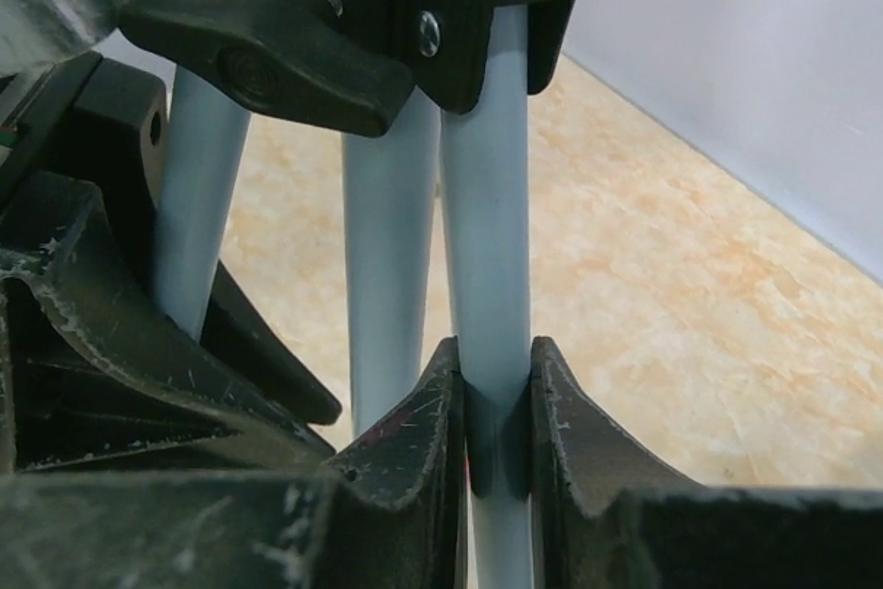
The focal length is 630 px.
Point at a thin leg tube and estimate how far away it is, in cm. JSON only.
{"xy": [392, 161], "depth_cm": 12.0}
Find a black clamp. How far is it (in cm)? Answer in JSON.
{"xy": [319, 8], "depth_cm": 9.7}
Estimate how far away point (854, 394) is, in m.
0.449
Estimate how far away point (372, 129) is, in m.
0.096
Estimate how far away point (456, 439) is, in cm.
8.8
